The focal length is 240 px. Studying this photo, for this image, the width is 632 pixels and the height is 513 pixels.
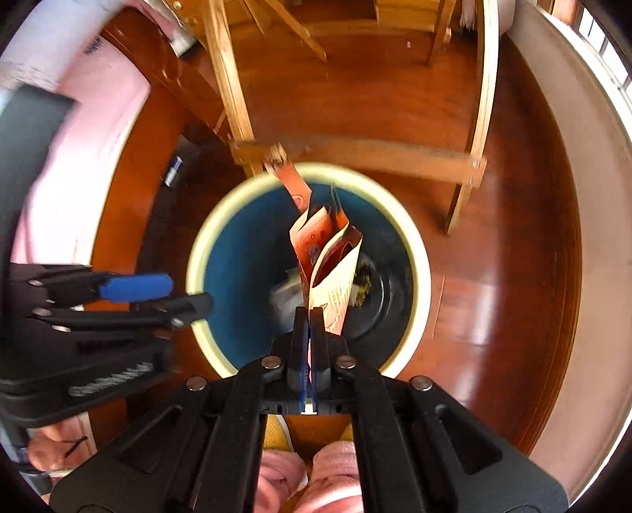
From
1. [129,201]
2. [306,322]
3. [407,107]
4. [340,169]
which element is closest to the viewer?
[306,322]

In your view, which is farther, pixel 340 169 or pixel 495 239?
pixel 495 239

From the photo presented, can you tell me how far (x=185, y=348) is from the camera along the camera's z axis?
20.83 inches

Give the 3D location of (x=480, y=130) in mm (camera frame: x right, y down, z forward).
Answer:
(250, -172, 258)

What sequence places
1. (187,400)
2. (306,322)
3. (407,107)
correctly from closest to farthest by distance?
(187,400)
(306,322)
(407,107)

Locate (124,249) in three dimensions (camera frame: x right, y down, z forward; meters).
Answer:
(-0.353, 0.002, 0.372)

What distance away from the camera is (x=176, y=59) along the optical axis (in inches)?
13.45

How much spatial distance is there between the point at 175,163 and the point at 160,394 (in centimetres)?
68.8

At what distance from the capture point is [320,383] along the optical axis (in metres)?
0.073

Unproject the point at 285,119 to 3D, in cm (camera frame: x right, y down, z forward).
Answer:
(-6.0, -33.8, 57.9)

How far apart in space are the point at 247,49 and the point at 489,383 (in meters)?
1.309

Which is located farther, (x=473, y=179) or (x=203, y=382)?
(x=473, y=179)

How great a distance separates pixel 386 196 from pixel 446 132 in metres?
0.411

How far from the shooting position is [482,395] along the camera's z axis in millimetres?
352

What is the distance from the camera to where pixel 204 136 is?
23.33 inches

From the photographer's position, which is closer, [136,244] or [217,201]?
[136,244]

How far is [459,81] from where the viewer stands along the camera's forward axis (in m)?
0.483

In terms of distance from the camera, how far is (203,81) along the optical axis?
44.8 centimetres

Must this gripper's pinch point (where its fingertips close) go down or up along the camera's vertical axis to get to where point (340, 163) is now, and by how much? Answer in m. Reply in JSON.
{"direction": "up", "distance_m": 0.172}

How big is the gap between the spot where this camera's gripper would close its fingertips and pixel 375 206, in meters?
0.152

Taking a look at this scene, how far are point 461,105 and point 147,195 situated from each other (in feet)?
2.556

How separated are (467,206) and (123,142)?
0.676 meters

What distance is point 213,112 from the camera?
51.8 cm

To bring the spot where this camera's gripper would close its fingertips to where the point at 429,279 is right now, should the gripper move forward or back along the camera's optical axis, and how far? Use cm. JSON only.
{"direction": "forward", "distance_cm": 8.0}

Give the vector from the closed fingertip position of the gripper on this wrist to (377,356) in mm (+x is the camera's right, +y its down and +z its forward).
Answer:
(75, 83, 115)

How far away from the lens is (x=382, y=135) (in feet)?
1.659

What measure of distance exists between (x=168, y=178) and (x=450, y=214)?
0.736 m
